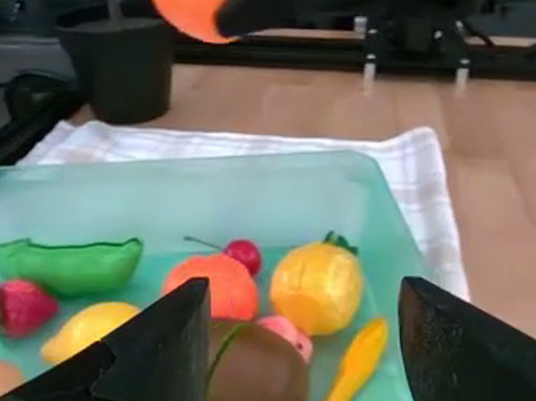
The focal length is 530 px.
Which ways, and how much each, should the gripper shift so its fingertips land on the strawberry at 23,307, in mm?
Left 137 millimeters; down 89 millimeters; forward 148 millimeters

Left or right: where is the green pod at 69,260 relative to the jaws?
Left

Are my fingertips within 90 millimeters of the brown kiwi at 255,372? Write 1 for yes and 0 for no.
0

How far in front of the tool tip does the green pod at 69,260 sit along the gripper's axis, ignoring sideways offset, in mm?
Approximately 179 millimeters

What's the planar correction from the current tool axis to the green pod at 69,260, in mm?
Left 122 millimeters; down 76 millimeters

